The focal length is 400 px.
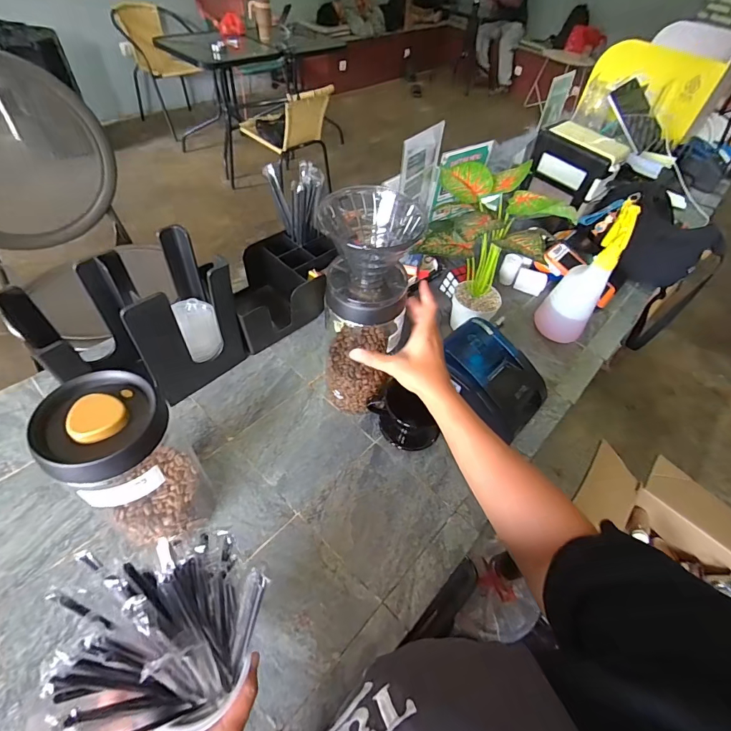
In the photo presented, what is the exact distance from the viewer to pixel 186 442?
583 mm

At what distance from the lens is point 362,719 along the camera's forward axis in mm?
252

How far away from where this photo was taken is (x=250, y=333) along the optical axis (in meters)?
0.656

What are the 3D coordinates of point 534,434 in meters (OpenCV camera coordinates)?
(0.275, 0.112, 0.642)

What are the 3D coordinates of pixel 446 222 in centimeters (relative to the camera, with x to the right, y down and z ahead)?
(13.3, -23.5, 64.8)

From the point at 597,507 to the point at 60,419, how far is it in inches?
43.25

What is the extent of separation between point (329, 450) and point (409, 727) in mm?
380

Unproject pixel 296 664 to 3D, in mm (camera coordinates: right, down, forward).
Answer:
(-74, 319, 441)

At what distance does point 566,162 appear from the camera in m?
0.875

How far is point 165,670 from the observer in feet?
0.972

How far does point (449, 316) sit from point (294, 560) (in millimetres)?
496

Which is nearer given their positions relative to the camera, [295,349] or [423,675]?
[423,675]

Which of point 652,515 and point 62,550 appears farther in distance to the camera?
point 652,515

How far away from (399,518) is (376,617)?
0.384 feet

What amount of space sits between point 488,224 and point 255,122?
89.16 inches

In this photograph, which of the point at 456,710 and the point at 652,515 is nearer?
the point at 456,710

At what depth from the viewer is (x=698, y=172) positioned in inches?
47.48

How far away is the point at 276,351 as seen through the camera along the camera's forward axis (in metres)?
0.705

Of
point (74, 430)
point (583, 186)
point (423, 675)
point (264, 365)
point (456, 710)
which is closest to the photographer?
point (456, 710)

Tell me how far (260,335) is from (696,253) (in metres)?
0.941

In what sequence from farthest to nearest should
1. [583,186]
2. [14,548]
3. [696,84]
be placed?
[696,84] > [583,186] > [14,548]

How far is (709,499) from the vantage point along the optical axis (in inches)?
34.92

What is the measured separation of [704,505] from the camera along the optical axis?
0.885 m
